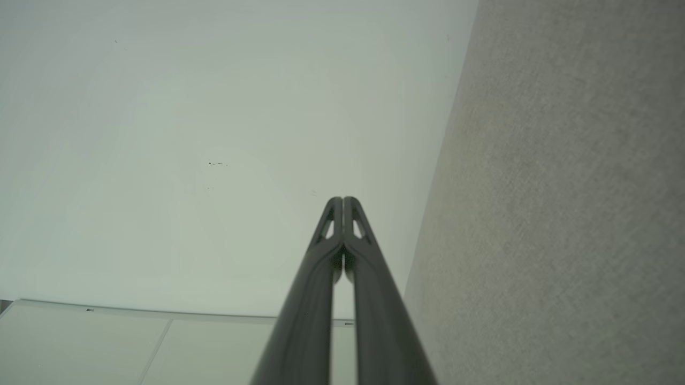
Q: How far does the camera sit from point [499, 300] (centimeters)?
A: About 22.7 cm.
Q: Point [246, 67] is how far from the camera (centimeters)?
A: About 53.6 cm.
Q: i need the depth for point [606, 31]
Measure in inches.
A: About 5.2 in.
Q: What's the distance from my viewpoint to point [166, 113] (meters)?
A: About 0.598 m.
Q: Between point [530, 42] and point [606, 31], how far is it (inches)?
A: About 2.6 in.
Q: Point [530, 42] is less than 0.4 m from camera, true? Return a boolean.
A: True
